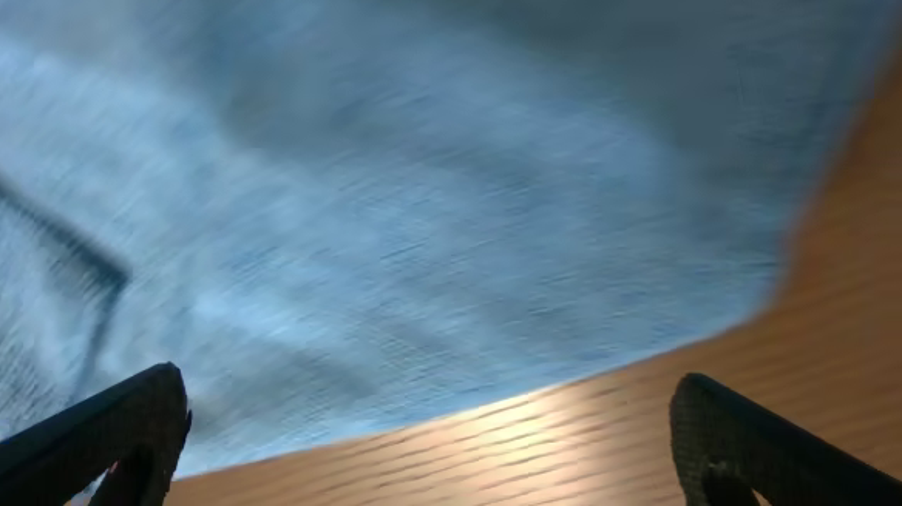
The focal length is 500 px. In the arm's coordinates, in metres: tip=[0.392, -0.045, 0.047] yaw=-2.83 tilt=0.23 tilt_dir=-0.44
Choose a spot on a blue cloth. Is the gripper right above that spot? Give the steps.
Blue cloth: pixel (396, 182)
Spot straight below the gripper: (458, 291)
Error right in the picture ≈ -0.019 m
Error up in the picture ≈ 0.032 m
Picture right, in the arm's axes = (cos(yaw), sin(yaw)) = (cos(-2.83), sin(-2.83)) = (-0.952, -0.307)
Picture up, in the arm's axes = (-sin(yaw), cos(yaw)) = (0.307, -0.952)
Move = error right * picture right + error up * picture up = -0.019 * (-0.952, -0.307) + 0.032 * (0.307, -0.952) = (0.028, -0.025) m
Goal = tip + move = (0.392, -0.045) + (0.028, -0.025) = (0.420, -0.070) m
Length of the move = sqrt(0.028^2 + (-0.025)^2) = 0.038 m
Lined up (within 0.02 m)? 0.038 >= 0.02, so no
